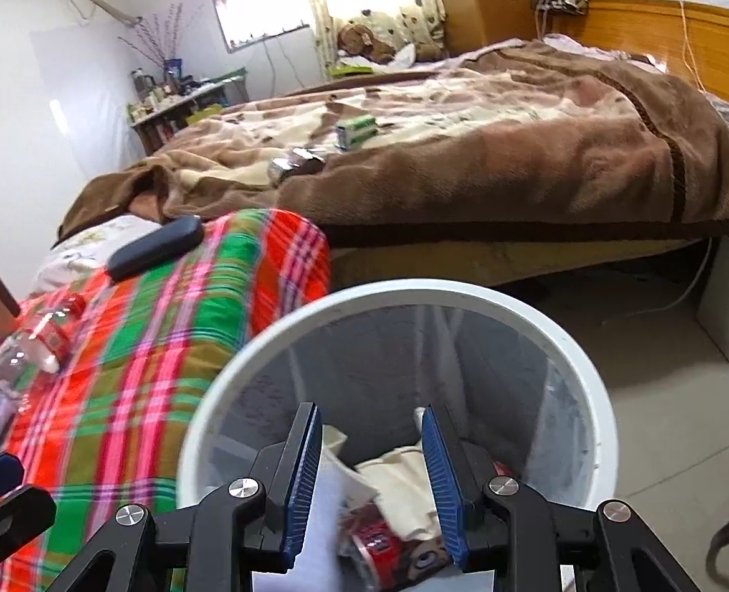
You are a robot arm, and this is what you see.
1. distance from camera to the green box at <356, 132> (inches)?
The green box at <356, 132> sits about 30.6 in away.
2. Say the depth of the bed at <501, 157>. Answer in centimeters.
I'd say 56.1 cm.
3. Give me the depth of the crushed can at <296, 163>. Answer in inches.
About 29.0 in.
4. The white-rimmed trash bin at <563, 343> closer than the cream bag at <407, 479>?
Yep
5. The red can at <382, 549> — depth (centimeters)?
It's 19.2 cm away.
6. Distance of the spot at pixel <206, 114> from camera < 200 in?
Yep
